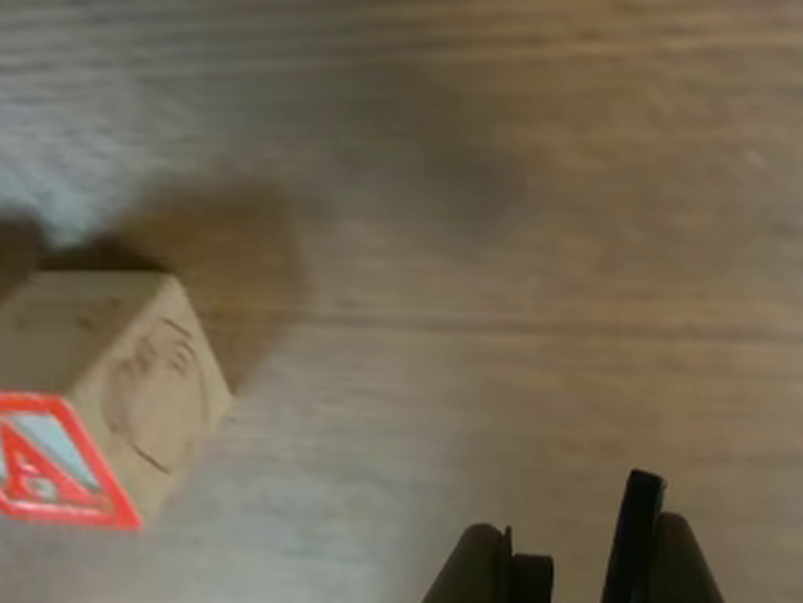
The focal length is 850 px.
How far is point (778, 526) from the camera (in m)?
0.15
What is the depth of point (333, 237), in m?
0.13
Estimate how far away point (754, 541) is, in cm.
15.1
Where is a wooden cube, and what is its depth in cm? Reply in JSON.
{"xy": [74, 406], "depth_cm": 12.0}
